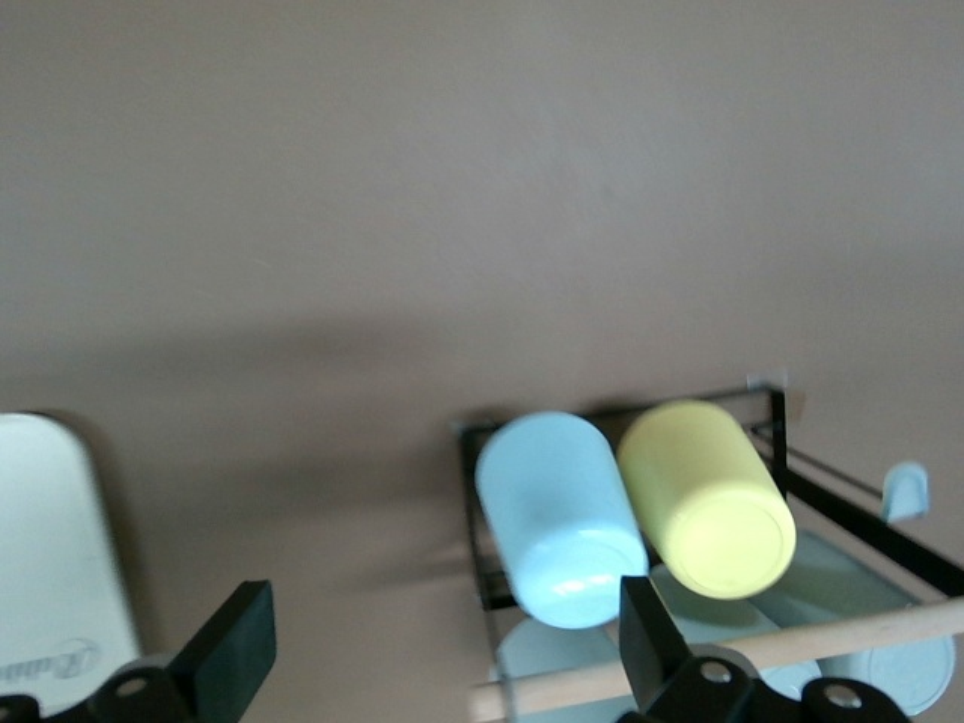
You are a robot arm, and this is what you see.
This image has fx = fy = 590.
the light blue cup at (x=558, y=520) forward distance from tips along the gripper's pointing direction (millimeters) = 84
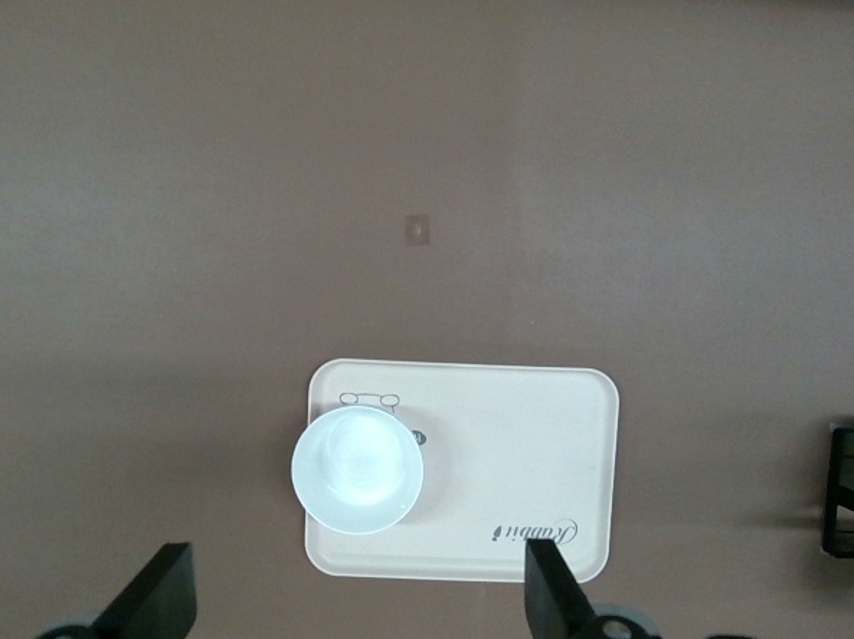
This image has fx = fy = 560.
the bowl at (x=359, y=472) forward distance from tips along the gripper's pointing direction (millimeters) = 374
